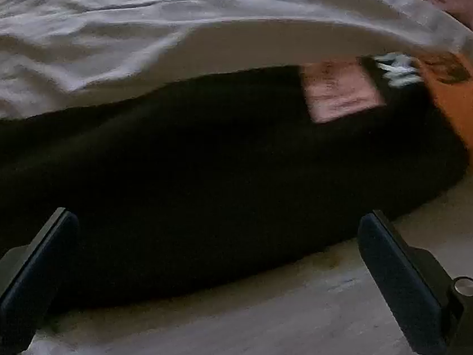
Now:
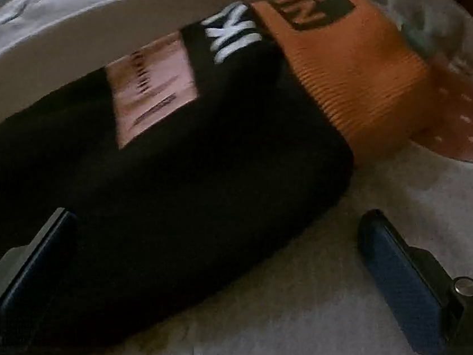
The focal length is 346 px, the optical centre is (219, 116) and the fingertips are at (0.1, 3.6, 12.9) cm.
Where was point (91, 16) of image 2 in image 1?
[284, 24]
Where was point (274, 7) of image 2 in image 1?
[425, 64]
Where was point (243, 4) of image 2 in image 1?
[405, 55]
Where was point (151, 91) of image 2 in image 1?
[339, 92]
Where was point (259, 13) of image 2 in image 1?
[419, 64]
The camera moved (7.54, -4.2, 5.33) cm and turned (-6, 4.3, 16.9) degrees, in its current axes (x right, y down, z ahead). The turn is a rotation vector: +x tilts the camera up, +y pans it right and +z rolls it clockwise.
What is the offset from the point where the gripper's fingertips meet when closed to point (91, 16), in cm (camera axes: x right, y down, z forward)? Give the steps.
Same point in image 1: (284, 24)
Lens distortion: too large to triangulate
Depth ~ 17.0 cm
Right of the camera ~ -6.8 cm
Down from the camera ~ -5.3 cm
From the fingertips = (right, down, depth) - fingertips = (-6.8, -5.3, 17.0) - (0.1, 3.6, 12.9) = (-6.9, -8.9, 4.1) cm
Is that point where the fingertips would close? no
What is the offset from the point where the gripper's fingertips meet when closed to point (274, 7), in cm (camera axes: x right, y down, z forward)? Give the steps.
Same point in image 1: (425, 64)
Lens distortion: too large to triangulate
Depth ~ 13.9 cm
Right of the camera ~ 2.3 cm
Down from the camera ~ -4.6 cm
From the fingertips = (right, down, depth) - fingertips = (2.3, -4.6, 13.9) - (0.1, 3.6, 12.9) = (2.2, -8.2, 1.0) cm
Is that point where the fingertips would close? no
